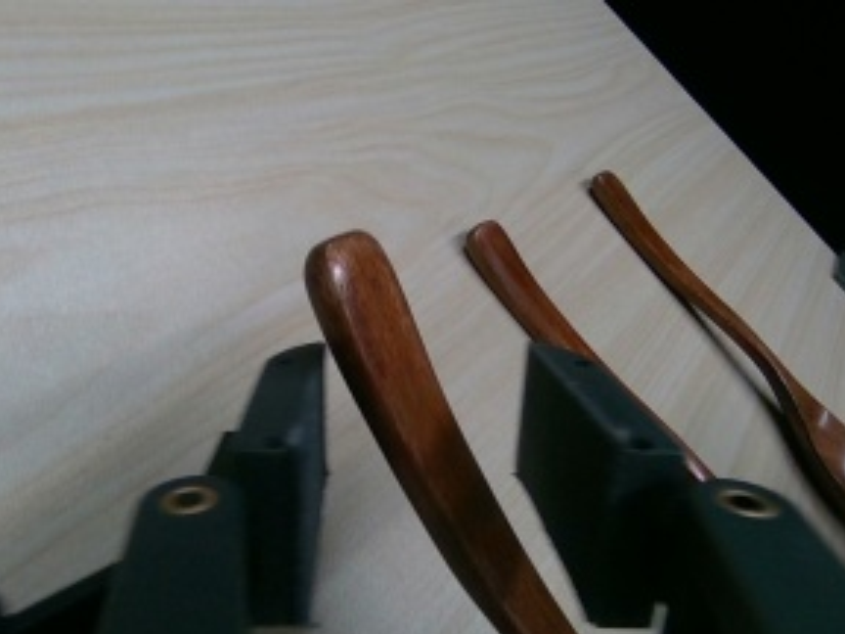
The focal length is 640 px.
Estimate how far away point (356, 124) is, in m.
0.20
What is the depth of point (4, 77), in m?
0.14
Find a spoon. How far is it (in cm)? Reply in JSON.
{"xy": [359, 300], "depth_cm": 8.0}
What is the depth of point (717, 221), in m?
0.32
